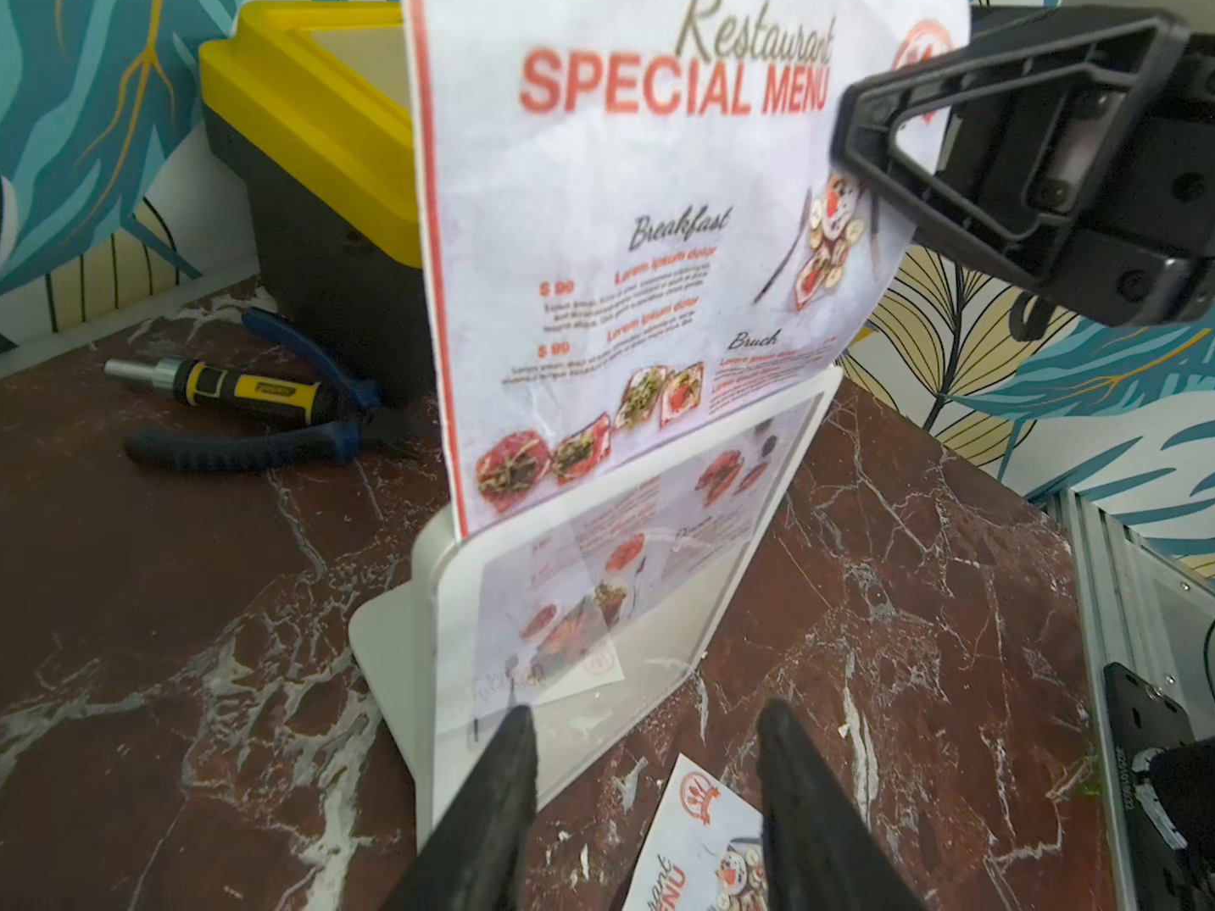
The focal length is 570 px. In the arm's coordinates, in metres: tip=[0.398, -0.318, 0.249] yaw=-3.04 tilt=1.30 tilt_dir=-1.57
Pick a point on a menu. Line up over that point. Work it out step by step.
Menu: pixel (625, 247)
Spot straight below the gripper: below the image
Error right in the image ≈ -0.019 m
Error up in the image ≈ 0.066 m
Image right, in the arm's axes = (cos(yaw), sin(yaw)) = (cos(-3.04), sin(-3.04)) = (-0.995, -0.101)
Image up, in the arm's axes = (-sin(yaw), cos(yaw)) = (0.101, -0.995)
Move = error right × image right + error up × image up = -0.019 × (-0.995, -0.101) + 0.066 × (0.101, -0.995) = (0.026, -0.064) m
Target = tip + move = (0.398, -0.318) + (0.026, -0.064) = (0.424, -0.382) m
Distance to move = √(0.026² + (-0.064)²) = 0.069 m
Lined up already (within 0.02 m)? 0.069 ≥ 0.02, so no
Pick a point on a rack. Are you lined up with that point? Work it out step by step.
Rack: pixel (440, 623)
Spot straight below the gripper: below the image
Error right in the image ≈ -0.036 m
Error up in the image ≈ 0.027 m
Image right, in the arm's axes = (cos(yaw), sin(yaw)) = (cos(-3.04), sin(-3.04)) = (-0.995, -0.101)
Image up, in the arm's axes = (-sin(yaw), cos(yaw)) = (0.101, -0.995)
Move = error right × image right + error up × image up = -0.036 × (-0.995, -0.101) + 0.027 × (0.101, -0.995) = (0.039, -0.023) m
Target = tip + move = (0.398, -0.318) + (0.039, -0.023) = (0.437, -0.341) m
Distance to move = √(0.039² + (-0.023)²) = 0.045 m
Lined up (within 0.02 m)? 0.045 ≥ 0.02, so no
